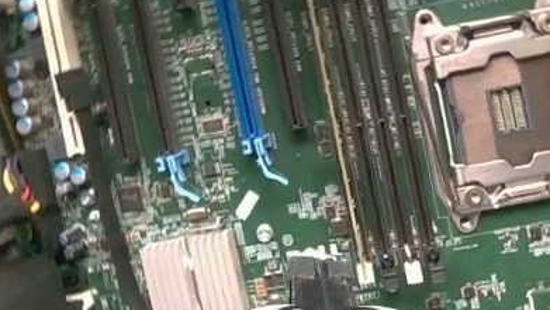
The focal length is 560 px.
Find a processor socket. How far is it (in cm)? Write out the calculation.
Position in the image: (505, 83)
Edges: (493, 18), (530, 202)
Size in pixels = √((530 - 493)² + (202 - 18)²) = 188 px
Physical size ≈ 8.3 cm
Distance from the camera = focal length · physical size / size in pixels = 560 · 8.3 / 188 = 24.7 cm
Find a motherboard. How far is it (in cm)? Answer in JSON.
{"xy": [334, 34], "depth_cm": 25.4}
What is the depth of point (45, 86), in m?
0.271
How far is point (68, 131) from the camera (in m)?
0.256
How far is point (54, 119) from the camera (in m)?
0.271
